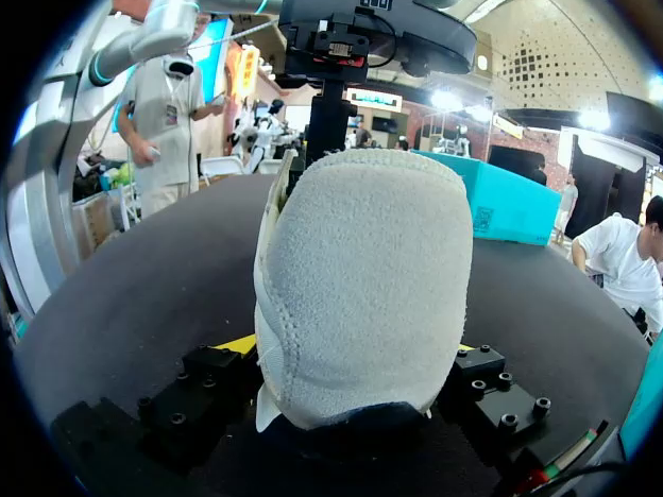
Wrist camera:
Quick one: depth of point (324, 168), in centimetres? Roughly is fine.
6
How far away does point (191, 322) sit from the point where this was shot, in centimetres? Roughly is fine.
15
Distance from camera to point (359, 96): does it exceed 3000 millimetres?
Yep
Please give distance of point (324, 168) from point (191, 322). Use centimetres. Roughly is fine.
16
